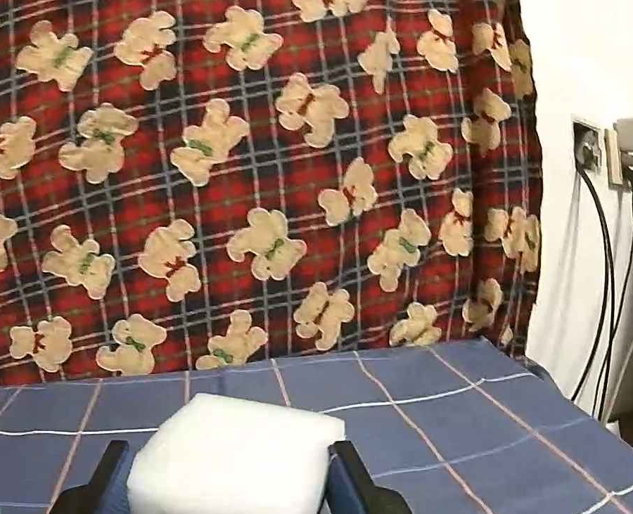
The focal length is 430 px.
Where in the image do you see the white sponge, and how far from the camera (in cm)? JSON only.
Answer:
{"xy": [231, 488], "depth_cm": 9.3}

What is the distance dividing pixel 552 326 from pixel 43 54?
0.711 m

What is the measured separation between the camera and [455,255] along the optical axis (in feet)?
1.623

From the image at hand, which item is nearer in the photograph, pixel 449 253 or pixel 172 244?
pixel 172 244

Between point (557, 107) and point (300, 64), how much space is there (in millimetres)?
384

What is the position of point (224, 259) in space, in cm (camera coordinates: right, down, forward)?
(-8.9, 0.2, 41.8)

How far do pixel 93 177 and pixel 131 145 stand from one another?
0.047m

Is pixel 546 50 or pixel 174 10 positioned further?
pixel 546 50

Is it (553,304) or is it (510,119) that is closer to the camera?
(510,119)

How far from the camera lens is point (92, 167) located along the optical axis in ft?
1.178

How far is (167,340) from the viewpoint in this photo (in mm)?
415

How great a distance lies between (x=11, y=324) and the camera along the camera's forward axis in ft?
1.168

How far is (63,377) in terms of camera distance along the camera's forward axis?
38.5 cm

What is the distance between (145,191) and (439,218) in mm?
313

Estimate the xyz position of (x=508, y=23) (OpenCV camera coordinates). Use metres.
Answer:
(0.245, -0.292, 0.438)

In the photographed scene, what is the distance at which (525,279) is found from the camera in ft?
1.609

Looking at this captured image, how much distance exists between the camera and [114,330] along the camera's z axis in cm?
39.6

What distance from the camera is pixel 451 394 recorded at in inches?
14.68
